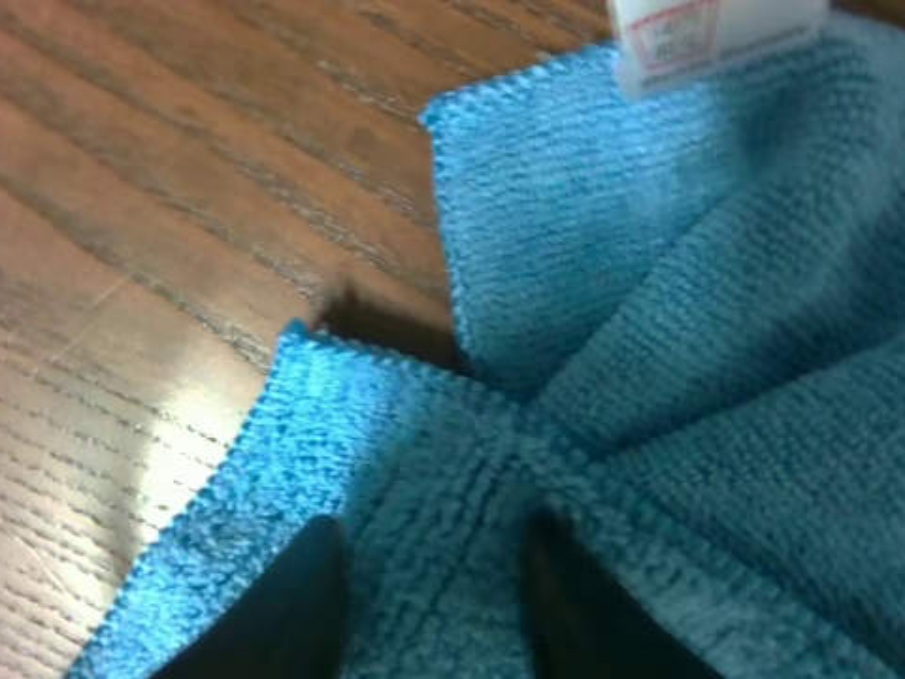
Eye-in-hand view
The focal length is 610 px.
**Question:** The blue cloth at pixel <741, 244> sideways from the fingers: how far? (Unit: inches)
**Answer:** Just about 1.9 in to the right.

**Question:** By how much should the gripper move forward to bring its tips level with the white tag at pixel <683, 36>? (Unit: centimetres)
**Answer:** It's 3.0 cm.

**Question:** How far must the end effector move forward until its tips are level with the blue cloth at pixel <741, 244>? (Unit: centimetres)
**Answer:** 1.8 cm more.

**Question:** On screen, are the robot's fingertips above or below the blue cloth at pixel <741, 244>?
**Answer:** In the shot, the robot's fingertips are below the blue cloth at pixel <741, 244>.

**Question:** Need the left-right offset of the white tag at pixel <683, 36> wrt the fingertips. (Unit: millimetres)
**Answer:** Close to 39 mm to the right.

